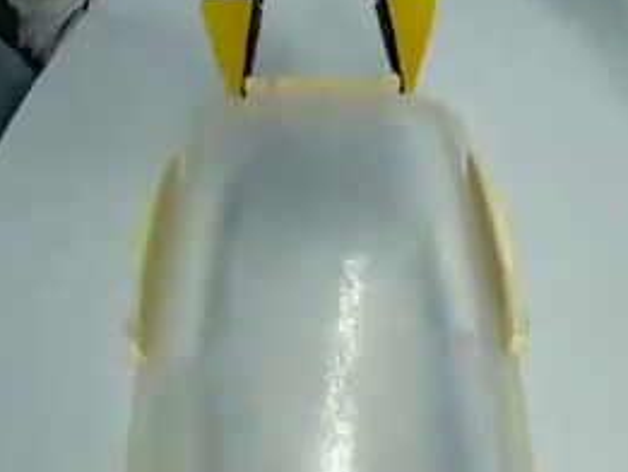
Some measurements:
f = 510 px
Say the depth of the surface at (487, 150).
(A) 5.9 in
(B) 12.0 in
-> (B) 12.0 in
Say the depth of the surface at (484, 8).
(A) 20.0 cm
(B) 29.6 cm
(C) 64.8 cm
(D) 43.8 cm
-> (D) 43.8 cm
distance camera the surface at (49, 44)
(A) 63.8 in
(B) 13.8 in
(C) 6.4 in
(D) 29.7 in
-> (D) 29.7 in
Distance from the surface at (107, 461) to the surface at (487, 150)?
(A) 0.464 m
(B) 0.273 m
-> (B) 0.273 m
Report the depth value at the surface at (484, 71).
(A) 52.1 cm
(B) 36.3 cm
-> (B) 36.3 cm
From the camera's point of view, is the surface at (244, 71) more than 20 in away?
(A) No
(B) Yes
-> (A) No
